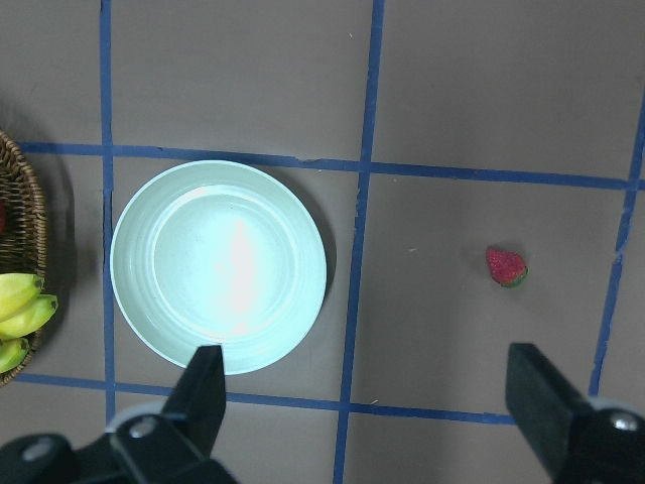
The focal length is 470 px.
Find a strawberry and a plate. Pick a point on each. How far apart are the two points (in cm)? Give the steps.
Strawberry: at (507, 266), depth ≈ 41.0 cm
Plate: at (218, 252), depth ≈ 43.9 cm
Offset across the image ≈ 25.9 cm
Depth offset = 43.9 − 41.0 = 2.9 cm
Straight-line distance = √(offset across the image² + depth offset²) = √(25.9² + 2.9²) = 26.1 cm
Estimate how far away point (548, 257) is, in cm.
43.2
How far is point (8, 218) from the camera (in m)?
0.439
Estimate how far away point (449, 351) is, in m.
0.454
